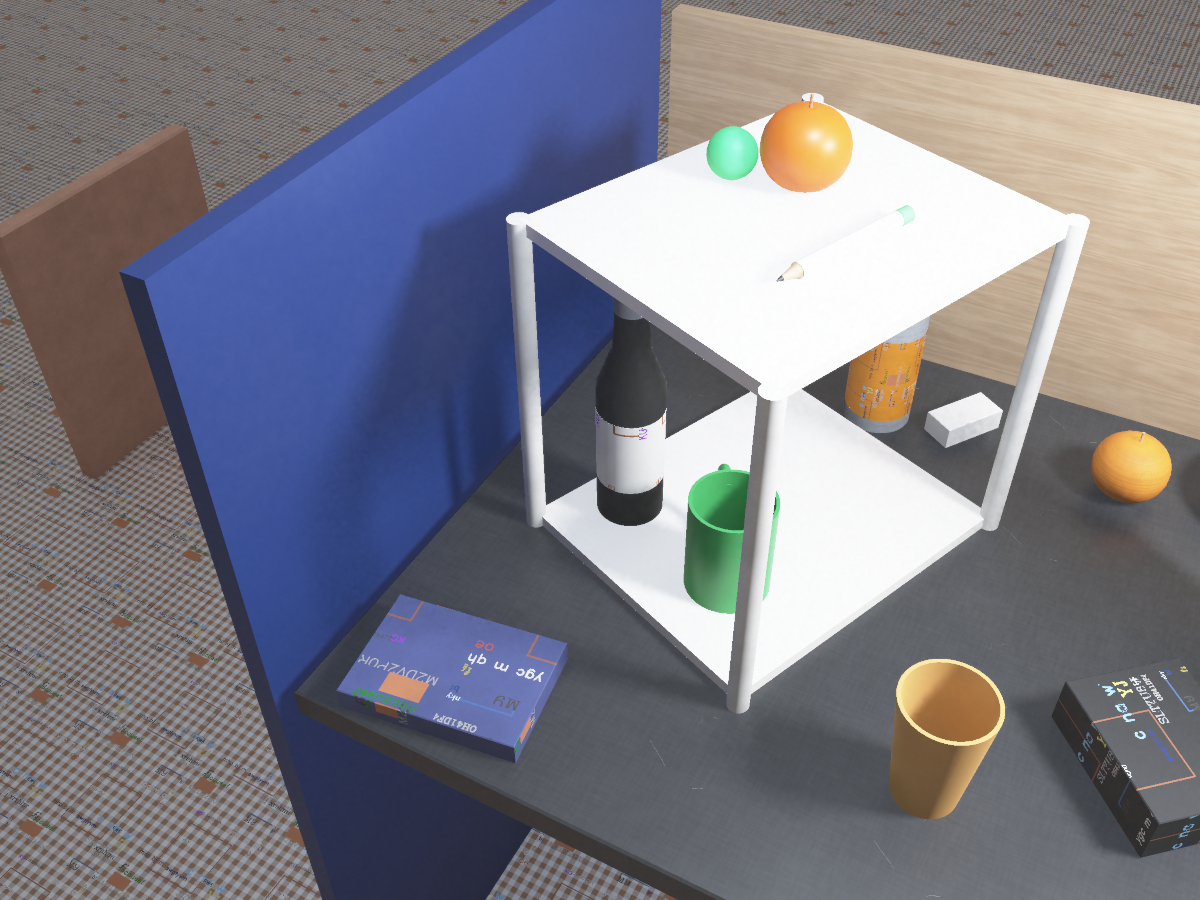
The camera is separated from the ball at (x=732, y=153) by 89.7 cm.
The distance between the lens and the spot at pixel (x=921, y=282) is 81.9 cm.
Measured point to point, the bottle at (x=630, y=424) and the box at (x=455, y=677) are 24.8 cm apart.
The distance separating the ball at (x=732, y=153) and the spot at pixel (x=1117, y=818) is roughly 55.8 cm.
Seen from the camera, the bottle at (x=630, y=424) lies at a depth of 99.2 cm.
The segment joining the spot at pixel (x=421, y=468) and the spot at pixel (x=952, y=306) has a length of 58.4 cm.
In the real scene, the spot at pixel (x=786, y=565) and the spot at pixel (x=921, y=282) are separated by 30.9 cm, point to point.
